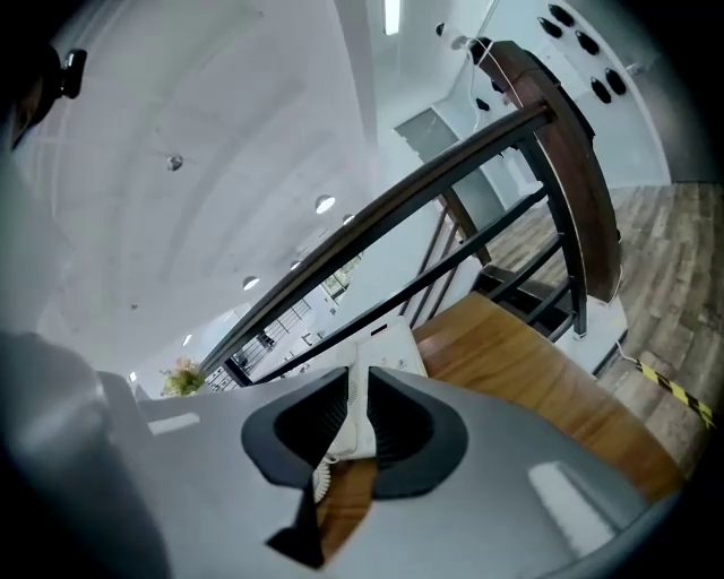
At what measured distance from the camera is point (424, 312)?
2137 millimetres

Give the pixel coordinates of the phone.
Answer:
[385,351]

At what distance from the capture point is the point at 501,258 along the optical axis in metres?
2.294

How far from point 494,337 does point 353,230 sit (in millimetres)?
492

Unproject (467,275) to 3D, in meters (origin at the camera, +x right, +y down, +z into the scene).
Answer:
(1.733, -0.173, 2.435)

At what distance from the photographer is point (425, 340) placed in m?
0.482

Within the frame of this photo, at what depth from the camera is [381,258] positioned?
7.317ft

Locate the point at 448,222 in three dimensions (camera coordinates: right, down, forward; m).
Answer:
(1.210, -0.858, 2.059)

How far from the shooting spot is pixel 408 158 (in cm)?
320.5

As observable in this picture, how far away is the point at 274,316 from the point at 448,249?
7.268ft

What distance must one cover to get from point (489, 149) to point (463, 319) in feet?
1.946

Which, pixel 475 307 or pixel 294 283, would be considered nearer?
pixel 475 307

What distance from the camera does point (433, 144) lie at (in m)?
3.019

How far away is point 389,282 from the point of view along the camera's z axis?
2.235m

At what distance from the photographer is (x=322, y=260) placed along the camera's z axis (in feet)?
1.879

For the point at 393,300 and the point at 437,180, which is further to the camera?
the point at 393,300

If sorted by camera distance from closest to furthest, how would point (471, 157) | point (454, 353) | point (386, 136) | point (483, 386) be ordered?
point (483, 386)
point (454, 353)
point (471, 157)
point (386, 136)

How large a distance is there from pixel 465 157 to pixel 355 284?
6.384 ft
